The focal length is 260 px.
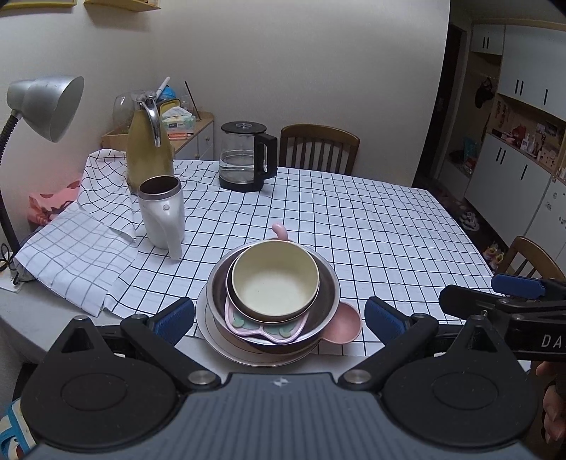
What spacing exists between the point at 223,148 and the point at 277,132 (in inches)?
32.65

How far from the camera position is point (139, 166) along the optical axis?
62.8cm

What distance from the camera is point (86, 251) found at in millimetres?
446

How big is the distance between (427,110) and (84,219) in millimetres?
1718

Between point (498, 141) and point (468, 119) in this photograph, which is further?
point (468, 119)

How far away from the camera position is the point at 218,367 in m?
0.34

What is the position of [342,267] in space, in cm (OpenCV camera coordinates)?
(12.8, 6.4, 53.3)

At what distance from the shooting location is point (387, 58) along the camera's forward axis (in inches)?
44.39

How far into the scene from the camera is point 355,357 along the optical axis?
36.6 cm

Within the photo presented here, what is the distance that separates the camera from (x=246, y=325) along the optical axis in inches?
12.20

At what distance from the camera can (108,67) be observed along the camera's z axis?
0.76m

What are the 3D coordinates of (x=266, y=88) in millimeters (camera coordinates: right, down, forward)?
(-73, -800, 1277)

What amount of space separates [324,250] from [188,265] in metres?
0.29

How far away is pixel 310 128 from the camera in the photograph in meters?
1.37

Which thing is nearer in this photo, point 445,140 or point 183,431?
point 183,431

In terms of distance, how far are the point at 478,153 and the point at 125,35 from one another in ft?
11.14

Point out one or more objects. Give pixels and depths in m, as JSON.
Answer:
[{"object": "checked tablecloth", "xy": [354, 219], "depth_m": 0.684}, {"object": "flat white plate", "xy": [212, 336], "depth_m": 0.351}, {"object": "cream bowl", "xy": [276, 283], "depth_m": 0.366}, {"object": "wide steel bowl", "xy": [327, 283], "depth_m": 0.370}, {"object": "small pink tray", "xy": [265, 327], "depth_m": 0.307}, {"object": "pink lobed dish", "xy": [345, 324], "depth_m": 0.358}]

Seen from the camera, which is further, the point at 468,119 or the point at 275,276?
the point at 468,119
